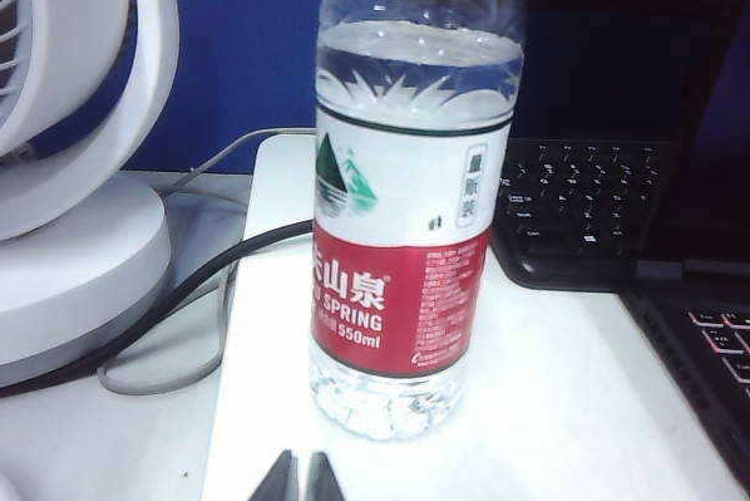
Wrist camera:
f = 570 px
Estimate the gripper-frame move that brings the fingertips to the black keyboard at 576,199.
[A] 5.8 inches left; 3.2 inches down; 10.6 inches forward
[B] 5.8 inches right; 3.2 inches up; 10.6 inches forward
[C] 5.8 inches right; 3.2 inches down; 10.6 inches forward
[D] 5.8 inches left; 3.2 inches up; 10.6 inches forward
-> C
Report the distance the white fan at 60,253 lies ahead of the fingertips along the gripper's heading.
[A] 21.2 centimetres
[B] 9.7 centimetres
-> A
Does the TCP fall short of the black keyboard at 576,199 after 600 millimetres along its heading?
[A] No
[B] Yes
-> A
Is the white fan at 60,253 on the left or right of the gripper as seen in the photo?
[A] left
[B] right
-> A
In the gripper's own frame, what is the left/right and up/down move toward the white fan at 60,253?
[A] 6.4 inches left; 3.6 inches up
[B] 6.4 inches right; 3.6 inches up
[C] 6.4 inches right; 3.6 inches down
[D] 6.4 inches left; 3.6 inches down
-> D
